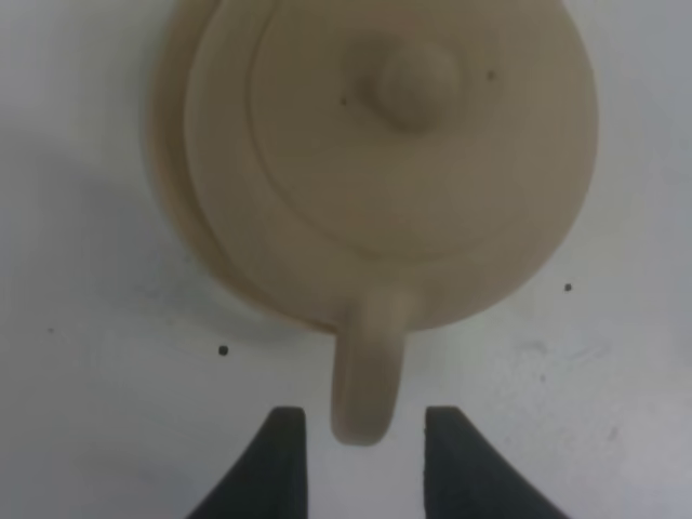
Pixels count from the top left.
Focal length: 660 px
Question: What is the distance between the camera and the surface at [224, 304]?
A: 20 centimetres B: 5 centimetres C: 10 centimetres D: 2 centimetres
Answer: A: 20 centimetres

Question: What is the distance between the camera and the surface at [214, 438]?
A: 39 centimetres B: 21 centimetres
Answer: B: 21 centimetres

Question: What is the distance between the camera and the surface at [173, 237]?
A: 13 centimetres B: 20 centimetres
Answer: B: 20 centimetres

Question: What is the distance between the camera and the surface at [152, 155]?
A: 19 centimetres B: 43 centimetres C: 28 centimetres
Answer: A: 19 centimetres

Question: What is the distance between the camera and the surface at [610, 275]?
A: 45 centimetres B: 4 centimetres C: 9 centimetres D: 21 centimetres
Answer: D: 21 centimetres

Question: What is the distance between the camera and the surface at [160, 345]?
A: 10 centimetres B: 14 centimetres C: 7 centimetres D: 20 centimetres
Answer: D: 20 centimetres

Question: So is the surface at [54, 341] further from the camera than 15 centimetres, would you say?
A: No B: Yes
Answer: B: Yes

